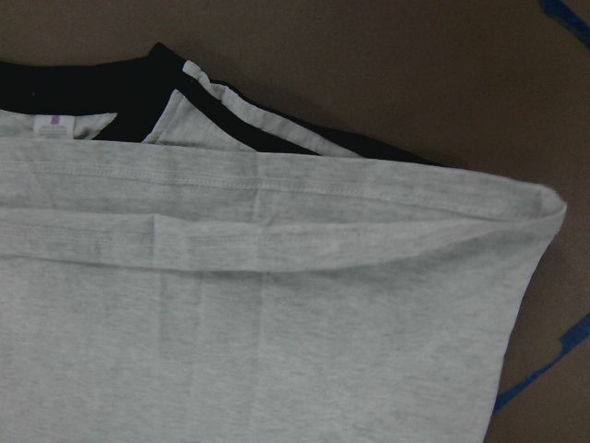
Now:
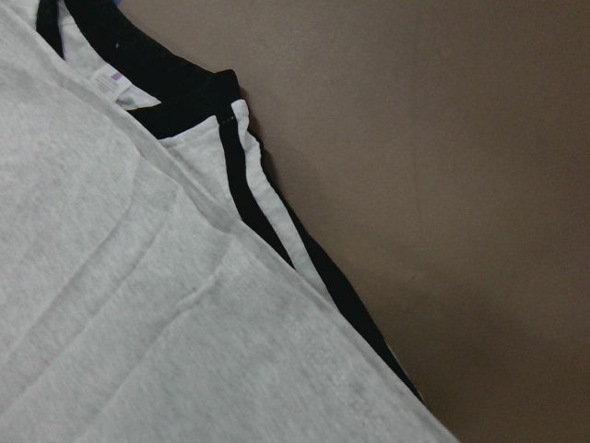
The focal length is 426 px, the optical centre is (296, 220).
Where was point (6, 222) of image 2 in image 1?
out of view
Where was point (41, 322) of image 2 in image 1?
out of view
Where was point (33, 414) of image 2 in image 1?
out of view
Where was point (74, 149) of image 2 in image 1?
out of view
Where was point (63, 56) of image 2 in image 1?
out of view
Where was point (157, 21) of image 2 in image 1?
out of view
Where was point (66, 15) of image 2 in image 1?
out of view
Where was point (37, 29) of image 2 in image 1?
out of view
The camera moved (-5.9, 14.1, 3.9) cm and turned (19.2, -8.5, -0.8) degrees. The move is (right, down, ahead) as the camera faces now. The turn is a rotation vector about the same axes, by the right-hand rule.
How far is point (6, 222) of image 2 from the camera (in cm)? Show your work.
Match in image 1: out of view, so can't triangulate
Depth ≈ 26.6 cm
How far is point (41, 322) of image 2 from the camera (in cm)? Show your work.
Match in image 1: out of view, so can't triangulate
Depth ≈ 24.6 cm
